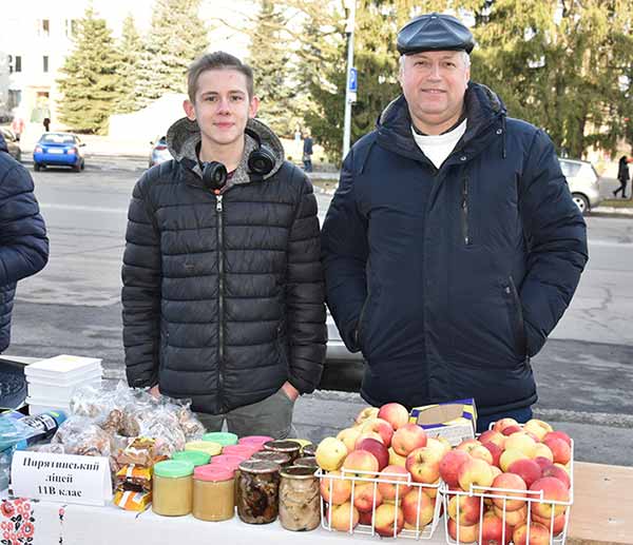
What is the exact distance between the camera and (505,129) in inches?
121

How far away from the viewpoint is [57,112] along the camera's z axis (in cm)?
5784

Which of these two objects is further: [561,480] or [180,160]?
[180,160]

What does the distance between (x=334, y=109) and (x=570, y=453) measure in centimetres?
2831

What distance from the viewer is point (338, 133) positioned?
3020 centimetres

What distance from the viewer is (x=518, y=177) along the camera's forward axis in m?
3.04

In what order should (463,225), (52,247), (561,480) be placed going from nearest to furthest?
(561,480) → (463,225) → (52,247)

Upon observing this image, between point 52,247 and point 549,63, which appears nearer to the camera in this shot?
point 52,247

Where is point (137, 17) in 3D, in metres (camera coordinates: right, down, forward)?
(-13.25, -18.91, 63.66)

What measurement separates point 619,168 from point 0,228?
2864 cm

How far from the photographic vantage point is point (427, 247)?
9.84 ft

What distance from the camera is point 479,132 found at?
3002mm

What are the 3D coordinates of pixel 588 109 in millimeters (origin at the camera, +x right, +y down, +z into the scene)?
(9157, -5512, 28969)

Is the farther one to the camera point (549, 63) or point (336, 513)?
point (549, 63)

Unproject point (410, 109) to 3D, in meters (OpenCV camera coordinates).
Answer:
(0.34, -0.59, 3.09)

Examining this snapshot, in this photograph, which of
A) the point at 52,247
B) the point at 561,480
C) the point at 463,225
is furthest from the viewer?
the point at 52,247

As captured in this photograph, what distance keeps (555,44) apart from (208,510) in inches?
1136

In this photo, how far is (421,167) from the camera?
3062 millimetres

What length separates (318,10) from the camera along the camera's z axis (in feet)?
102

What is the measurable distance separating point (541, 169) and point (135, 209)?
59.1 inches

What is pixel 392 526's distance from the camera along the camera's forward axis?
91.3 inches

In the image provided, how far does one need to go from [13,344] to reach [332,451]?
642 centimetres

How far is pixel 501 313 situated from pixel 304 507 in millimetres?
1071
